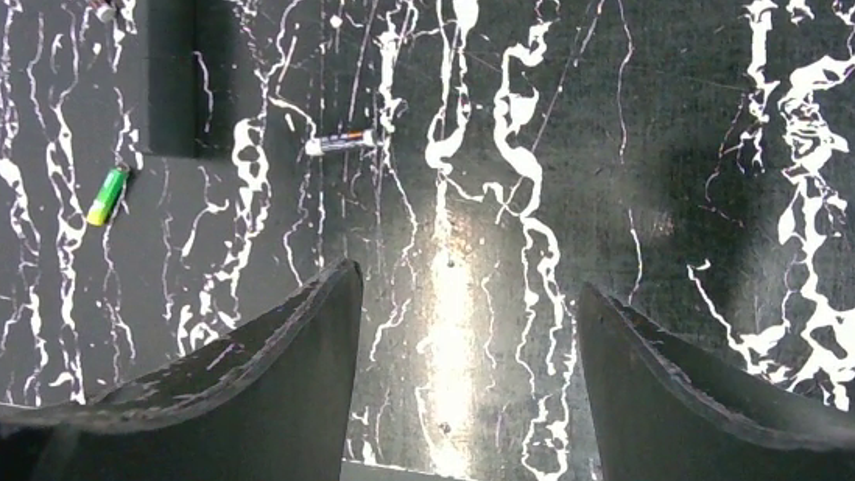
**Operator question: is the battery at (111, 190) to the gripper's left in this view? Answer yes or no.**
yes

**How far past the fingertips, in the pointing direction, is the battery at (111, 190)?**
about 197 mm

